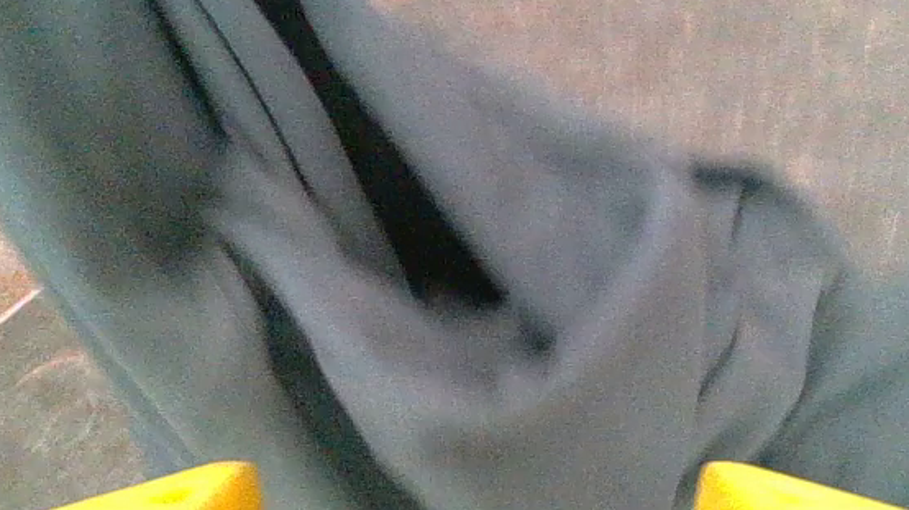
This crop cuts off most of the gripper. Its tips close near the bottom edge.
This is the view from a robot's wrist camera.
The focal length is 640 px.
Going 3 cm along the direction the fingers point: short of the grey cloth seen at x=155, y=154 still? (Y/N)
Y.
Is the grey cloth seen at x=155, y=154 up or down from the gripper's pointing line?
Move the gripper up.
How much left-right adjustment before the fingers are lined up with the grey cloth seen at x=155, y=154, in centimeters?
From here, 6.7 cm to the left.
